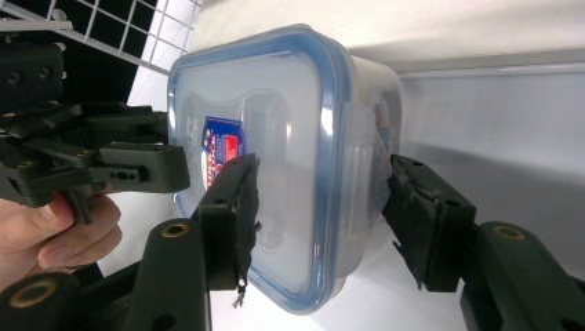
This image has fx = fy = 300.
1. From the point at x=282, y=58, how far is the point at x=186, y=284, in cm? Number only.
6.2
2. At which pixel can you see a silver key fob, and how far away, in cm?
no silver key fob visible
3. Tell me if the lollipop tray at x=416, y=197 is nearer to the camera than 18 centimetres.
can't see any lollipop tray
